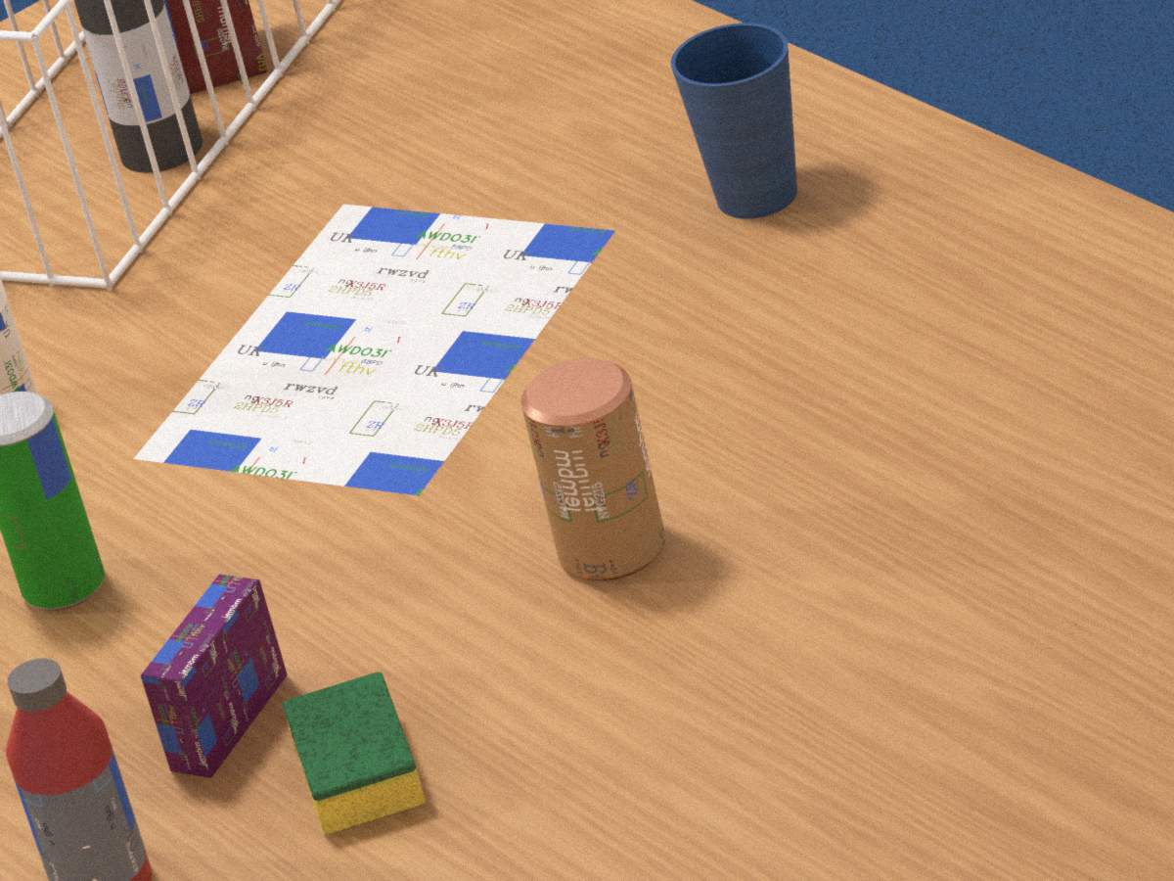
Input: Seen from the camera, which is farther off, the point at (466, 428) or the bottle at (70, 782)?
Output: The point at (466, 428).
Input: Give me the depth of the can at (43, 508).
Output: 266 cm.
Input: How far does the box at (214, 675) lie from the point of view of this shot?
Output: 253 cm.
